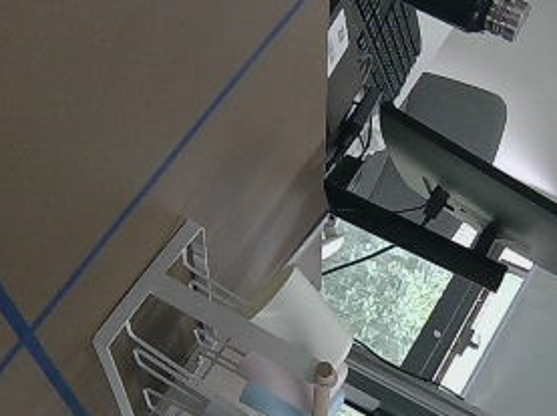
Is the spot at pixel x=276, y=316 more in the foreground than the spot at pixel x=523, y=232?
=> yes
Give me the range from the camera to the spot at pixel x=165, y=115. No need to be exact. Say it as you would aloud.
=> twenty-seven inches
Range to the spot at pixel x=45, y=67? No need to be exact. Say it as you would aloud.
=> twenty-one inches
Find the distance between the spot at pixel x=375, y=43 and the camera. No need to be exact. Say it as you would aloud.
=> fifty-two inches
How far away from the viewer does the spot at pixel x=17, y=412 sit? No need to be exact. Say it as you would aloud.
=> twenty-seven inches
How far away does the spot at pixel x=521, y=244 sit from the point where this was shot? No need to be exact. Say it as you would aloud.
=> forty-nine inches
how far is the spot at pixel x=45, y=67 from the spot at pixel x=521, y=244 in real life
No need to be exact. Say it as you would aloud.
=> thirty-four inches
